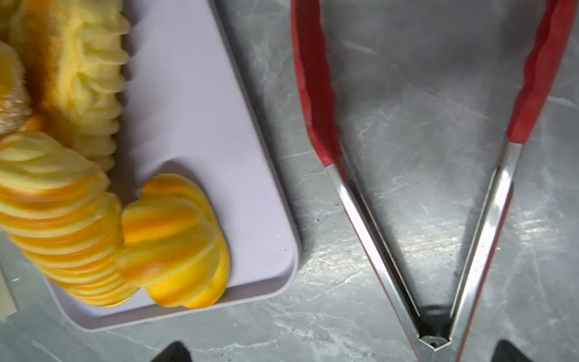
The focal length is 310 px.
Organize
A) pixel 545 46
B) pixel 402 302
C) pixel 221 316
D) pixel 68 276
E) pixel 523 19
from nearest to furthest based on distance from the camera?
pixel 545 46 → pixel 523 19 → pixel 402 302 → pixel 68 276 → pixel 221 316

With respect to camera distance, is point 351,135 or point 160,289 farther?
point 160,289

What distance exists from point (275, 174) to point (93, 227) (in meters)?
0.12

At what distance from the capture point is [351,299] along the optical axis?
8.10 inches

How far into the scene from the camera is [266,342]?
0.25m

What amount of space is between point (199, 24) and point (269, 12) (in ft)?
0.16

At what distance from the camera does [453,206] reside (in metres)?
0.16

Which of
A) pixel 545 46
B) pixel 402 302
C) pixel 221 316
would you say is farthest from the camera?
pixel 221 316

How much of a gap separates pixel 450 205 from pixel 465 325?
63mm

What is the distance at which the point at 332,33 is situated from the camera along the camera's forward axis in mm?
172

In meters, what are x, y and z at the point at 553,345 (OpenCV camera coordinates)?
(0.150, 0.088, 0.155)

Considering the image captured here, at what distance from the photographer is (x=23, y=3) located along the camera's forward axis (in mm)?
209

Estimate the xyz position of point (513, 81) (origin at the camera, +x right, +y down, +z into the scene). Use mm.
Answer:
(111, -46, 138)

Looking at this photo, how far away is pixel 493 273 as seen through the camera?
0.16m

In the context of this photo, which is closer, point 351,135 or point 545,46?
point 545,46

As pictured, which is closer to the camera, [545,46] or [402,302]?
[545,46]

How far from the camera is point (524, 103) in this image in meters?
0.12

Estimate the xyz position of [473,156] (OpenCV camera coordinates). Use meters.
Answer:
(0.099, -0.012, 0.153)

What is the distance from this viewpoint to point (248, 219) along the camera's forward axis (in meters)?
0.22

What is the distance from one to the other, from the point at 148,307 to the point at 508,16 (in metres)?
0.33

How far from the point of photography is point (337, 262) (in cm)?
20.4

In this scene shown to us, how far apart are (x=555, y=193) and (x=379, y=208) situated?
0.301 feet

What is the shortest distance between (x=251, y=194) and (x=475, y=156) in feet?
0.47
